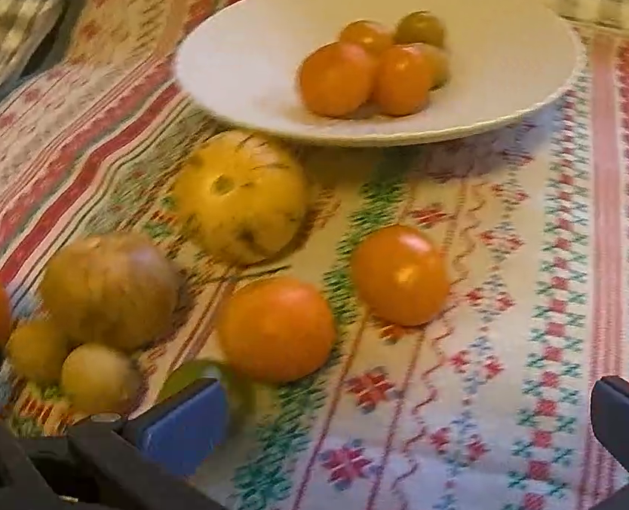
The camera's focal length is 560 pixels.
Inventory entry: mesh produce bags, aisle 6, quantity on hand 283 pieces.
Q: Measure the white plate at <503, 71> to the brownish round fruit at <109, 290>, straight line.
A: Close to 0.218 meters.
Q: Which one is closer up, the surface at <472, 30> or the brownish round fruit at <109, 290>?
A: The closer one is the brownish round fruit at <109, 290>.
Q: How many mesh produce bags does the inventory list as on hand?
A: The inventory lists 283 pieces on hand.
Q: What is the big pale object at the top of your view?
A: It's a white plate with a few small, round orange and greenish fruits on it.
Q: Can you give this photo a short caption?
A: Round fruits and vegetables are scattered across a patterned tablecloth beside a plate.
Q: Say whether the white plate at <503, 71> is located less than 0.45 meters from the camera that shot this. (yes/no)
A: Yes
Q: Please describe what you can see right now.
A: I see a colorful cross-stitch-style patterned cloth with orange, yellow, brownish and green round produce on it, a white plate holding more of it, and parts of my gripper at the bottom and right edges.
